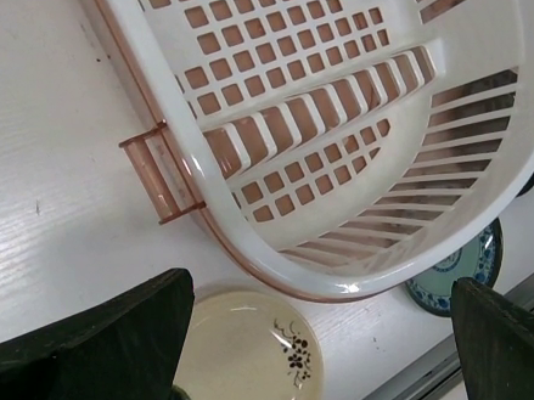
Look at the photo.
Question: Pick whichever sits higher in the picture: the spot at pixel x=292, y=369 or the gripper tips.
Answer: The gripper tips

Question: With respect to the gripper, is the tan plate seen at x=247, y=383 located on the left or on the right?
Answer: Left

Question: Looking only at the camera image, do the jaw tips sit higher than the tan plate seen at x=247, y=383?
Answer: Yes

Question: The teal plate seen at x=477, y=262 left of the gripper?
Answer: No

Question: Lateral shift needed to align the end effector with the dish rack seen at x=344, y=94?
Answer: Right by 9 millimeters

